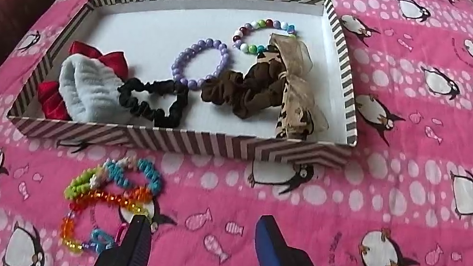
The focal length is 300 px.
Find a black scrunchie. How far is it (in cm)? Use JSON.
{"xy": [164, 88], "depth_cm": 28.2}
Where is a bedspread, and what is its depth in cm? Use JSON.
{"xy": [438, 205], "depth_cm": 18.8}
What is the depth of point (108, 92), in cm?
25.6
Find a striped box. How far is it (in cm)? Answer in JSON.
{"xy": [68, 133], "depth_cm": 26.1}
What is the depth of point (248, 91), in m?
0.252
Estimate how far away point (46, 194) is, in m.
0.250
